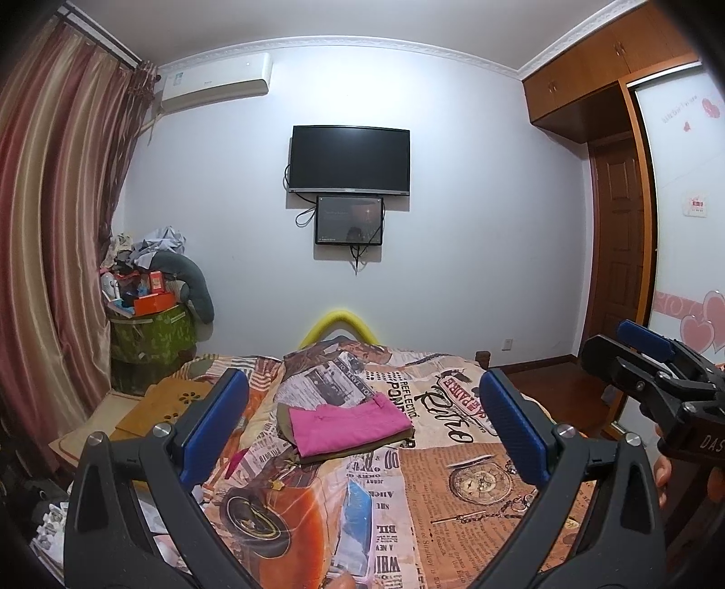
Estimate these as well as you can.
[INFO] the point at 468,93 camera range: 159.8 cm
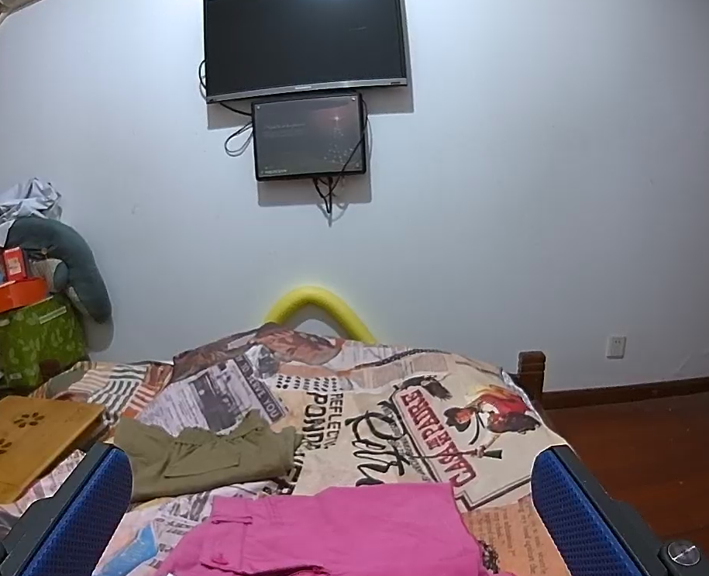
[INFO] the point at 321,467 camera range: 64.8 cm
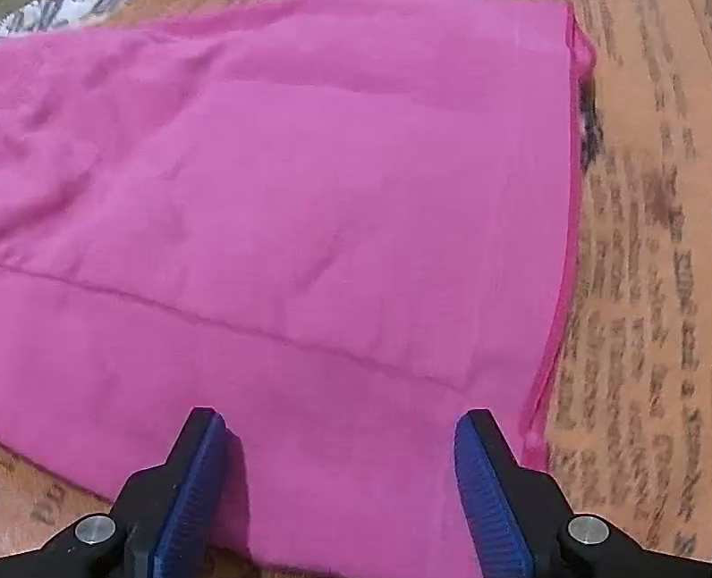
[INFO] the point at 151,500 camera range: 8.4 cm
